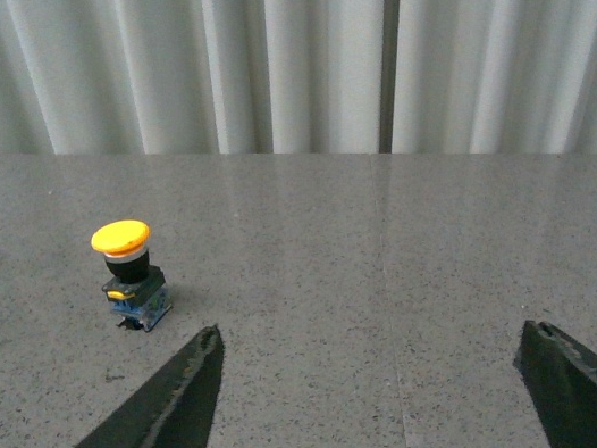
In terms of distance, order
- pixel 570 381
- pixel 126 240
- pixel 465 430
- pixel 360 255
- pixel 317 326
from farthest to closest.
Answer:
1. pixel 360 255
2. pixel 317 326
3. pixel 126 240
4. pixel 465 430
5. pixel 570 381

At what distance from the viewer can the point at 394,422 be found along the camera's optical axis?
10.37 inches

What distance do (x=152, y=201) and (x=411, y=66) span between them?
0.386m

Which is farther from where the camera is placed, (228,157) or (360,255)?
(228,157)

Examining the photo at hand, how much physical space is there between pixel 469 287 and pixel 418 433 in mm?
158

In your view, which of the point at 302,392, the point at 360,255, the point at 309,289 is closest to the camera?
the point at 302,392

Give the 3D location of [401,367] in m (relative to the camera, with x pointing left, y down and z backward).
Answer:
(-0.070, 0.097, -0.301)

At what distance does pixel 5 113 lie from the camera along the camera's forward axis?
2.341 feet

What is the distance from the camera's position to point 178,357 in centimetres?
8.6

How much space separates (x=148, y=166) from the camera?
646mm

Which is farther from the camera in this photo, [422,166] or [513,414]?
[422,166]

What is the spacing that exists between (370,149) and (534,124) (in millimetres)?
249

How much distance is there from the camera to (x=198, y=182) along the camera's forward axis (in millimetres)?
589

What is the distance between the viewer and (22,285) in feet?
1.313

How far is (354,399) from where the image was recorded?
0.917ft

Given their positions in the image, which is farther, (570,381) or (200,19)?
(200,19)

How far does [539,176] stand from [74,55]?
2.183ft

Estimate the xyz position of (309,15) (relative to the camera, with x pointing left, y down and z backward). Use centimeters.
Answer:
(-1.5, -28.5, -62.2)

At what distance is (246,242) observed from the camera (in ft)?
1.479

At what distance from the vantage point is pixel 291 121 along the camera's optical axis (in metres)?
0.673

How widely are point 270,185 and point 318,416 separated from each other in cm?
35.0

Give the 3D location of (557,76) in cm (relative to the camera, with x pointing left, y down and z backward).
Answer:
(-36.9, -20.9, -62.6)

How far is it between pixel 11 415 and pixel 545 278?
41.1 centimetres
